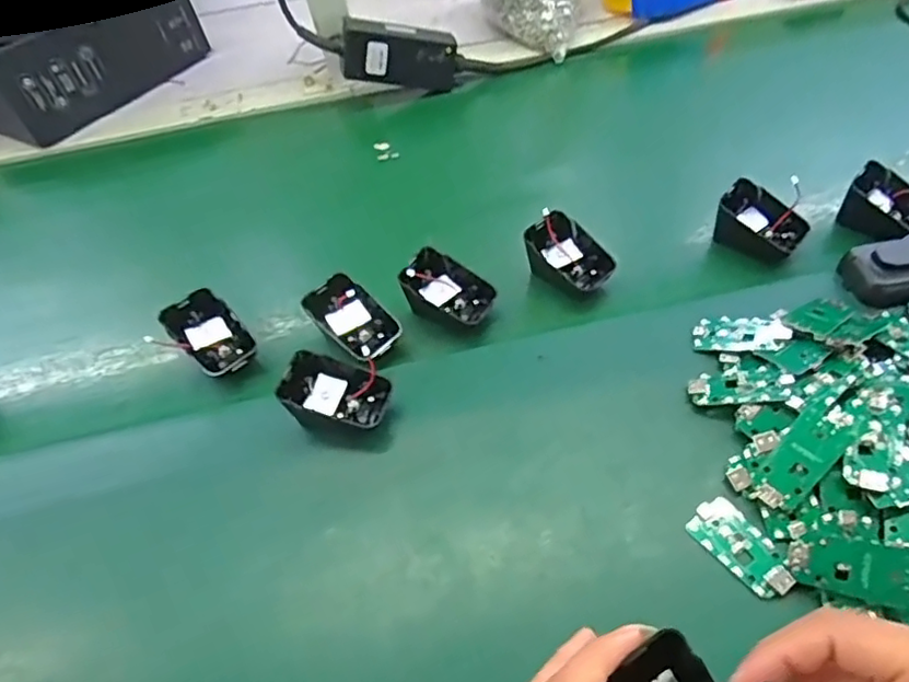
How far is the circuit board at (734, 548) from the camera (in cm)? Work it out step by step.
Opposite edges: (696, 509), (793, 588)
Real size ≈ 7.3 cm
Apparent size = √((793 - 696)² + (588 - 509)²) = 125 px
Focal length ≈ 640 px
Depth = focal length · real size / apparent size = 640 · 7.3 / 125 = 37.4 cm
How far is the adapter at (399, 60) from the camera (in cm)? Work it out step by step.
Opposite edges: (341, 48), (459, 66)
Real size ≈ 12.3 cm
Apparent size = √((459 - 341)² + (66 - 48)²) = 119 px
Depth = focal length · real size / apparent size = 640 · 12.3 / 119 = 66.2 cm
